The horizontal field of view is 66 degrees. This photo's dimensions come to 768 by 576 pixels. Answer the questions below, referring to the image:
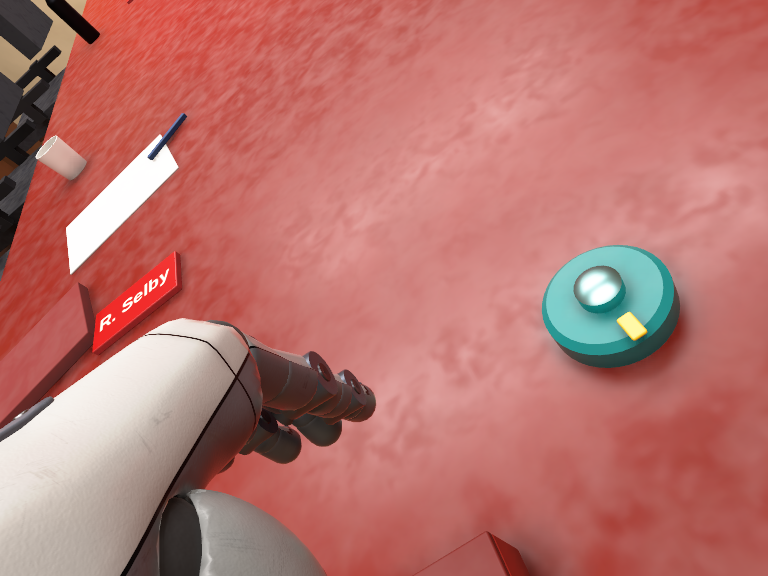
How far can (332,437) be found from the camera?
0.219m

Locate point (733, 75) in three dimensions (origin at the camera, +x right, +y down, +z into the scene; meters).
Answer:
(0.317, -0.193, 0.533)

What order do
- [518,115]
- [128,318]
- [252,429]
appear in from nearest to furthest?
[252,429], [518,115], [128,318]

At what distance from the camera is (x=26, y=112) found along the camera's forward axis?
128.91 inches

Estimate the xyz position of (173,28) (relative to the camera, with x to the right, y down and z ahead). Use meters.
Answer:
(-0.636, -0.785, 1.778)

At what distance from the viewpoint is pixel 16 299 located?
4.120 feet

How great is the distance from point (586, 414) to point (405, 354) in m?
0.187

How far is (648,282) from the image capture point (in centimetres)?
43.8

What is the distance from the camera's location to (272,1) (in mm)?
1389

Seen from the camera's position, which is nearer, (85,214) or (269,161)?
(269,161)

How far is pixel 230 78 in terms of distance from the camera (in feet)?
4.143

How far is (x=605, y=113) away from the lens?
23.45 inches

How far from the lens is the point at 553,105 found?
645mm

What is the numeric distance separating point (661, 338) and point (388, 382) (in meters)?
0.244

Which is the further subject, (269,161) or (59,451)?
(269,161)

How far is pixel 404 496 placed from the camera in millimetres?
487

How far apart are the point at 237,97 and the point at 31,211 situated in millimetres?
763

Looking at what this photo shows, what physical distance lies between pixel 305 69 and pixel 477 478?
0.846m

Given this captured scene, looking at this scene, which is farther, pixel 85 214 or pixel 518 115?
pixel 85 214

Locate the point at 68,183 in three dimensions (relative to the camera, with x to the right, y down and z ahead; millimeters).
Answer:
(-809, -268, 1508)

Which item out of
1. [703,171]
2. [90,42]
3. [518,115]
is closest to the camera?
[703,171]

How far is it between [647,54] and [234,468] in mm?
607

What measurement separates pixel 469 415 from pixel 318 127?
0.584 metres
